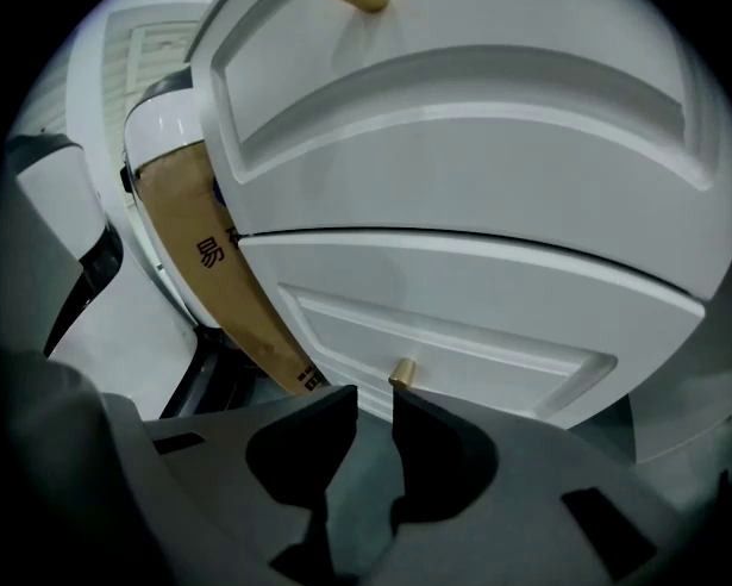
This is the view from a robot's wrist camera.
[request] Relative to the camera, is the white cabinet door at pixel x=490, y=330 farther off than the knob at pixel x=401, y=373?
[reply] no
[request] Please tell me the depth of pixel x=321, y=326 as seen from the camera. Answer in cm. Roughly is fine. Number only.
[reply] 19
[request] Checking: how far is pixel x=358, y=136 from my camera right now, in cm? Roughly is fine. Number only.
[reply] 7
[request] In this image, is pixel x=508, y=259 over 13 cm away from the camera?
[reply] no
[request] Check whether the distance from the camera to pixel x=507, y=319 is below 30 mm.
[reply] no
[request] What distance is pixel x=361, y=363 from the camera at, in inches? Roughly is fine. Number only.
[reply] 8
